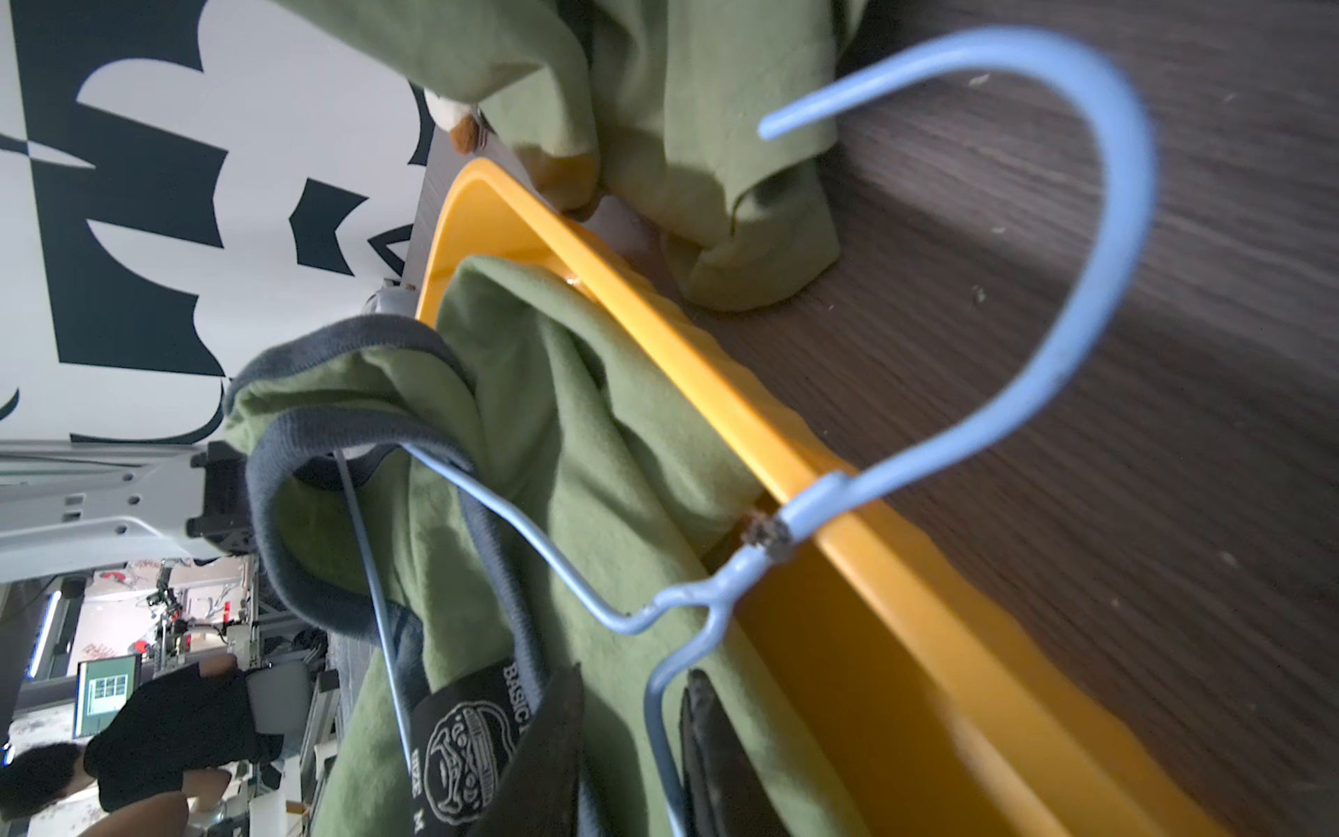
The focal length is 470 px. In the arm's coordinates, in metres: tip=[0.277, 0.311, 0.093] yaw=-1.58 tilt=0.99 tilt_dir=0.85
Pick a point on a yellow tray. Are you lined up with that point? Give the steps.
Yellow tray: at (890, 612)
Where the gripper would land, going straight down: (725, 660)
Offset right in the picture ~ 0.046 m
Offset up in the picture ~ 0.021 m
Picture right, in the arm's axes = (cos(yaw), sin(yaw)) = (cos(-1.58), sin(-1.58)) = (-0.009, -1.000)
Picture up, in the arm's axes = (-sin(yaw), cos(yaw)) = (1.000, -0.009)
Move = offset right * picture right + offset up * picture up = 0.046 * (-0.009, -1.000) + 0.021 * (1.000, -0.009) = (0.021, -0.046) m
Goal = tip + move = (0.277, 0.311) + (0.021, -0.046) = (0.298, 0.265) m
Length of the move = sqrt(0.021**2 + (-0.046)**2) = 0.051 m
Lined up (within 0.02 m)? 0.051 >= 0.02, so no
